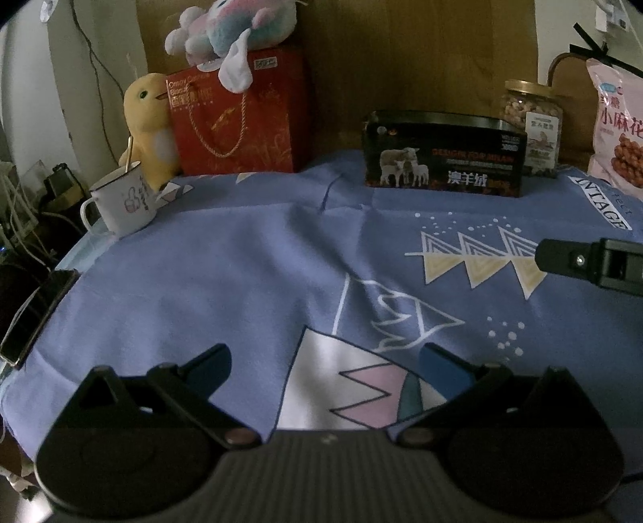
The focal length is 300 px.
**Where in the image do you see a red gift bag, and how far from the camera (in centimeters)?**
[237, 120], 37 cm

**If I'm looking through this camera, how far away is the white mug? Report lengths in centimeters. Tell me briefly.**
31 cm or so.

**At which pixel can you see the yellow plush duck, and how far away, in centimeters?**
[147, 124], 38 cm

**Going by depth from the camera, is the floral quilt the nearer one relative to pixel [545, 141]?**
There isn't a floral quilt in this view.

**quick q: the plush toy at [228, 28] under 60 cm from the cam?**
Yes

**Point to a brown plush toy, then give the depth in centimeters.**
I can't tell, because I don't see any brown plush toy.

**Would you say pixel [97, 376] is behind pixel [141, 73], depth-wise, from the camera's view?**
No

